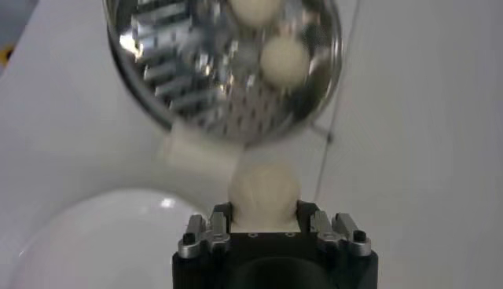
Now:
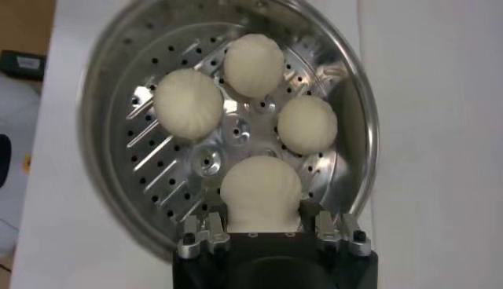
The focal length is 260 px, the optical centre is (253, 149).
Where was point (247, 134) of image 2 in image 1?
[235, 49]
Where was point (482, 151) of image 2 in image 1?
[420, 162]
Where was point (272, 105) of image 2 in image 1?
[261, 35]
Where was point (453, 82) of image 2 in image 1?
[414, 98]
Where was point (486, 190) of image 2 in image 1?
[414, 194]
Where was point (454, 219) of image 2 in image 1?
[383, 208]
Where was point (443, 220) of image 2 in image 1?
[374, 205]
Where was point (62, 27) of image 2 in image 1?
out of view
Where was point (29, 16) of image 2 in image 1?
out of view
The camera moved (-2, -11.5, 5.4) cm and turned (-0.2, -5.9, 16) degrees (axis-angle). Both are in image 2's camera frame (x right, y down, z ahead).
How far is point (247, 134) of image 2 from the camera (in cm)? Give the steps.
Match in image 1: (235, 49)
Lens distortion: small
Corrected for the turn = (235, 49) rotated by (0.2, 5.9, -16) degrees = (235, 54)
Disparity in y = 54 − 134 = -80 px
Pixels from centre = 54 − 149 = -95 px
Depth = (focal length × move down − pixels from centre × move ahead) ÷ disparity = (260 × (-11.5) − (-95) × 5.4) ÷ (-80) = (-2990 − (-513)) ÷ (-80) = -2477 ÷ (-80) = 31.0 cm
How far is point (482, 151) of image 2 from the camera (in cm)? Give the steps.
Match in image 1: (420, 162)
Lens distortion: small
Corrected for the turn = (420, 162) rotated by (0.2, 5.9, -16) degrees = (457, 108)
Disparity in y = 108 − 151 = -43 px
Pixels from centre = 108 − 149 = -41 px
Depth = (focal length × move down − pixels from centre × move ahead) ÷ disparity = (260 × (-11.5) − (-41) × 5.4) ÷ (-43) = (-2990 − (-221.4)) ÷ (-43) = -2768.6 ÷ (-43) = 64.4 cm
